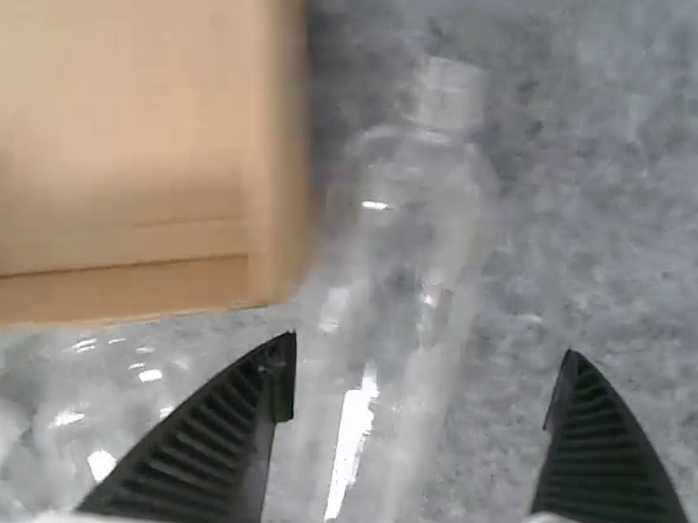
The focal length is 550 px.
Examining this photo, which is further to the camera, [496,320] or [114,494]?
[496,320]

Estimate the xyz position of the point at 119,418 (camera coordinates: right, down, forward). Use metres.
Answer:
(-0.072, 0.049, 0.175)

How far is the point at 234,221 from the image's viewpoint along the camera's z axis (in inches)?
6.62

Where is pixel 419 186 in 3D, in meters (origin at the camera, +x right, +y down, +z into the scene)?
(0.020, -0.021, 0.152)

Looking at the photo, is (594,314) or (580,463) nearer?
(580,463)

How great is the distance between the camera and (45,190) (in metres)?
0.18

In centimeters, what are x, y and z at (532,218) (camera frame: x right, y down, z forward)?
(5.1, -1.2, 15.1)

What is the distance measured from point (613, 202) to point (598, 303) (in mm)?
29

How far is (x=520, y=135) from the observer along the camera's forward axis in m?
0.15

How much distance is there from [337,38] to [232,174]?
0.05m

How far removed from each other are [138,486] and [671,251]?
14.2cm

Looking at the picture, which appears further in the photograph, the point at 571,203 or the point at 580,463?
the point at 571,203

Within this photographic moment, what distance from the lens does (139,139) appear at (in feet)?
0.56

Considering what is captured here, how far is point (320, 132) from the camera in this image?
0.15m

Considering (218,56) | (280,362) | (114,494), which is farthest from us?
(218,56)

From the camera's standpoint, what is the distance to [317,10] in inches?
5.79

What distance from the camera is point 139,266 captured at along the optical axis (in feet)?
0.57

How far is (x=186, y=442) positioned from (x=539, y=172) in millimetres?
111

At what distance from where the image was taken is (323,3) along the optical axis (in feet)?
0.48

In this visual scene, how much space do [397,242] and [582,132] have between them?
0.186ft

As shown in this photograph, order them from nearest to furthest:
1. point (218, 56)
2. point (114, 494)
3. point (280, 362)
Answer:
1. point (114, 494)
2. point (280, 362)
3. point (218, 56)

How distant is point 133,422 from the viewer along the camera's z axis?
174 millimetres

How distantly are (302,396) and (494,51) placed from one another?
112mm
